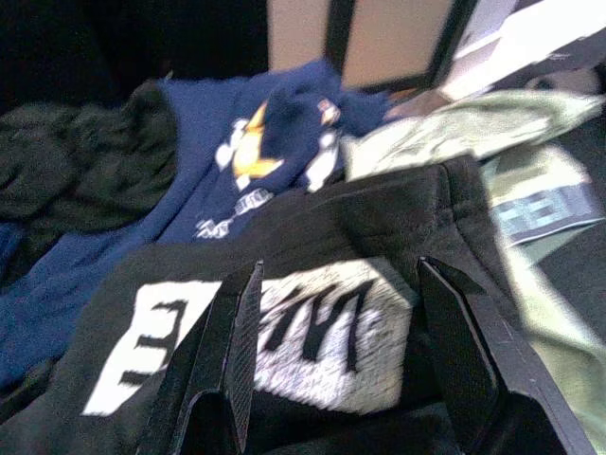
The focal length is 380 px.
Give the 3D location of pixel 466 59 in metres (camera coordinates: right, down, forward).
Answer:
(0.456, -0.454, 1.059)

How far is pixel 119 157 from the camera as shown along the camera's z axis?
0.235 meters

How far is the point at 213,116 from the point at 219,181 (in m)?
0.044

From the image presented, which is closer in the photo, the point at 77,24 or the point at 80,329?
the point at 80,329

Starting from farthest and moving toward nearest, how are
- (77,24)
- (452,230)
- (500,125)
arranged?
(77,24), (500,125), (452,230)

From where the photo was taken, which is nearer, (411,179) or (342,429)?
(342,429)

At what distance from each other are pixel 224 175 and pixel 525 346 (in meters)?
0.212

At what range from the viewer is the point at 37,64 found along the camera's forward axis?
21.7 centimetres

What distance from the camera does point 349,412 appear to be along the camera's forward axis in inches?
4.59

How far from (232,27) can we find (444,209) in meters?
0.233

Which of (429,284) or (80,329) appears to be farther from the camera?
(80,329)

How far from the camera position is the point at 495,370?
0.070 meters

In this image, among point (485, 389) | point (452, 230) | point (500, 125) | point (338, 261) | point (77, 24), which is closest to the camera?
point (485, 389)

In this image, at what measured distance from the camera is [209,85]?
10.53 inches

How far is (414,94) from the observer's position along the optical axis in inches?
41.14

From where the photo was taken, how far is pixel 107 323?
182 mm

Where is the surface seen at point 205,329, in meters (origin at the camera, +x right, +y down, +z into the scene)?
(-0.020, 0.022, 0.081)

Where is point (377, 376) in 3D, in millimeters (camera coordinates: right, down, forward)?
(23, 46, 116)

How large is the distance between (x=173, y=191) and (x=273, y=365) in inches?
6.04

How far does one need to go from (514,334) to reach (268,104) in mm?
212

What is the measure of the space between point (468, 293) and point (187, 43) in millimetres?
258

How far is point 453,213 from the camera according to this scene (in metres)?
0.131

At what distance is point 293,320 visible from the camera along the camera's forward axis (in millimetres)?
140
